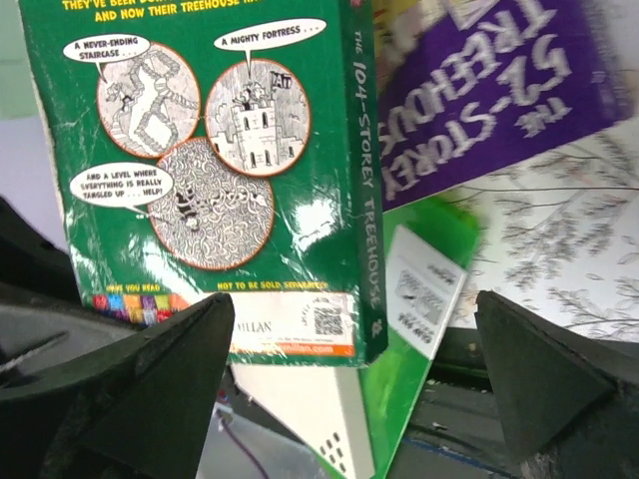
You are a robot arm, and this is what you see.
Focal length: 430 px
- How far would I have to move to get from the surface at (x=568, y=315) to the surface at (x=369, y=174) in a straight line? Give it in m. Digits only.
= 0.126
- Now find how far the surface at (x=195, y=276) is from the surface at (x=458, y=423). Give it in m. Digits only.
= 0.208
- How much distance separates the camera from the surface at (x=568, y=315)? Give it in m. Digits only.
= 0.204
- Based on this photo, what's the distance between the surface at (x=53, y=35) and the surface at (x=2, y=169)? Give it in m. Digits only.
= 0.712
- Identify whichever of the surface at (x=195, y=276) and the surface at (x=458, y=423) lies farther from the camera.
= surface at (x=458, y=423)
